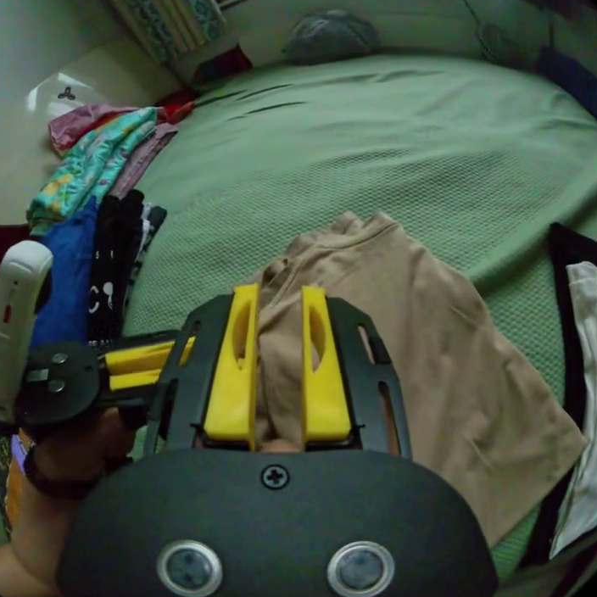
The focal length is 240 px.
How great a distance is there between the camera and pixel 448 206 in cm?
27.7

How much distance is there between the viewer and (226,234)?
348 millimetres

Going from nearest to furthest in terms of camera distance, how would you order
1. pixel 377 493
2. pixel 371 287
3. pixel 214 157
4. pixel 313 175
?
pixel 377 493 → pixel 371 287 → pixel 313 175 → pixel 214 157

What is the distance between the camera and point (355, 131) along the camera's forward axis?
1.292 feet

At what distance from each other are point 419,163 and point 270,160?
271 mm

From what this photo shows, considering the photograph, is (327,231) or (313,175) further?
(313,175)

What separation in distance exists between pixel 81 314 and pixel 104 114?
94.8 cm

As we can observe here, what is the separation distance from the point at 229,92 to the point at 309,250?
3.417 feet

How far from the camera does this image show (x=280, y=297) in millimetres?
274

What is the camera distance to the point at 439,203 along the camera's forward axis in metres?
0.282

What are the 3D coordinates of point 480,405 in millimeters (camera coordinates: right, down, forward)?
(173, 100, 173)

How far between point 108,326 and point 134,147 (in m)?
0.691

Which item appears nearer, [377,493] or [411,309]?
[377,493]

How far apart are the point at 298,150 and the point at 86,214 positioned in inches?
15.90

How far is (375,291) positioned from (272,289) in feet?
0.387

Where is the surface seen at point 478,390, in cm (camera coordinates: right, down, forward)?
(17.3, 8.7, 17.9)

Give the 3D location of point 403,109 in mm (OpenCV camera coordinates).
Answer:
(246, -426, 411)

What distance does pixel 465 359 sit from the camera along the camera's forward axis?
7.63 inches

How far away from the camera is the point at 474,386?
0.597ft

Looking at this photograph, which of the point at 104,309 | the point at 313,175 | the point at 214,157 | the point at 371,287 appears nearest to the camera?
the point at 371,287

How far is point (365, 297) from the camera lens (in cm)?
24.8

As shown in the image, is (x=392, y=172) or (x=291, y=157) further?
(x=291, y=157)

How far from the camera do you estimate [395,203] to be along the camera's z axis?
29.6 cm
